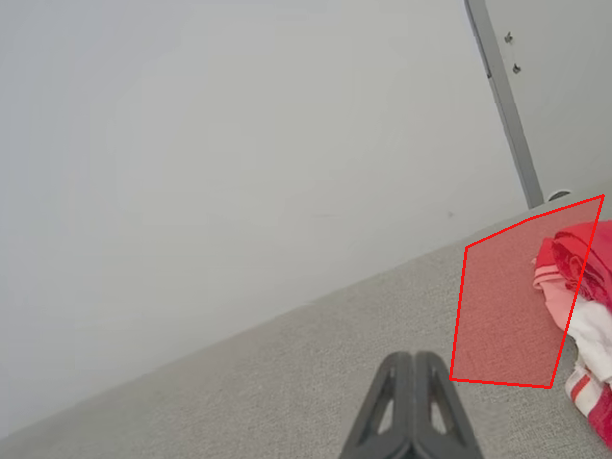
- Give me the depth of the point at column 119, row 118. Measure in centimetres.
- 65.7cm
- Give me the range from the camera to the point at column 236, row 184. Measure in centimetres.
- 67.8cm
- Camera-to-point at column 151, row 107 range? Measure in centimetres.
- 64.9cm
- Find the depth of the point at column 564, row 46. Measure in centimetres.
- 59.2cm
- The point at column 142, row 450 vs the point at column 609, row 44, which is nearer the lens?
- the point at column 142, row 450
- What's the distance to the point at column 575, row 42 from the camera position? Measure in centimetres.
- 58.9cm
